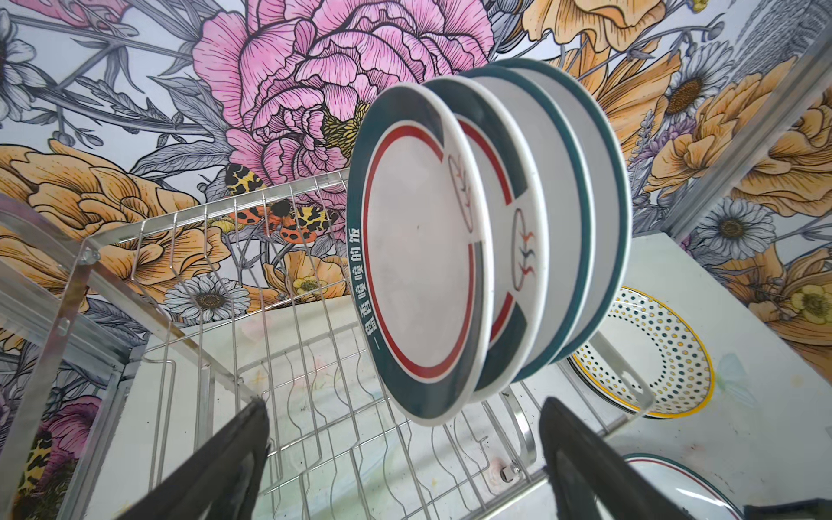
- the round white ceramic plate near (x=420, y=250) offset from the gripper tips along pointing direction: 9.8cm
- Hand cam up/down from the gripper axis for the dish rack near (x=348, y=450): Down
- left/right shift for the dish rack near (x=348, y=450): 7.7cm to the left
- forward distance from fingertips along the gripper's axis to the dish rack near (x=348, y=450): 18.9cm
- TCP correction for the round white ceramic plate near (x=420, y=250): 1.1cm to the right, 0.9cm up
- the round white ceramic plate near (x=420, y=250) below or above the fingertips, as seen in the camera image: Above
